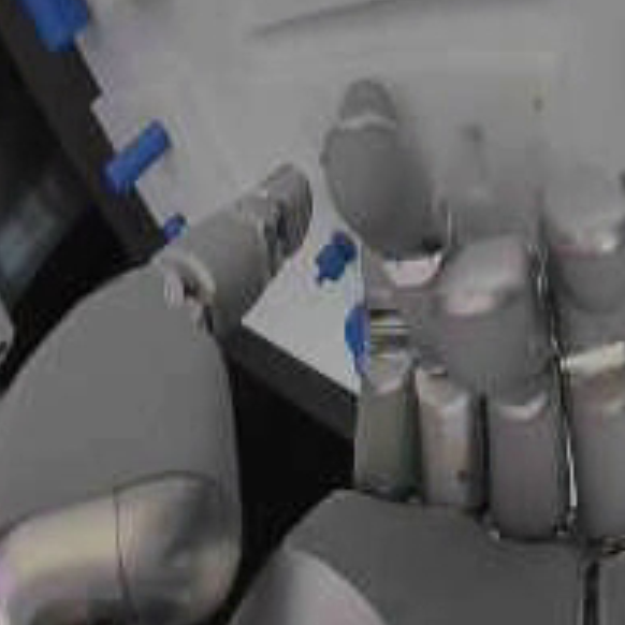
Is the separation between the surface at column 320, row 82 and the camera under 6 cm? No.
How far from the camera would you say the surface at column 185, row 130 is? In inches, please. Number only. 8.5
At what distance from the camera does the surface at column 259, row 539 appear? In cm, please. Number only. 75.0
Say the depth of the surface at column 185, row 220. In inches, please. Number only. 11.7
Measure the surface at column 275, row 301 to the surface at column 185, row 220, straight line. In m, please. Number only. 0.080
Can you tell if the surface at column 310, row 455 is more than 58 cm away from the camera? Yes.
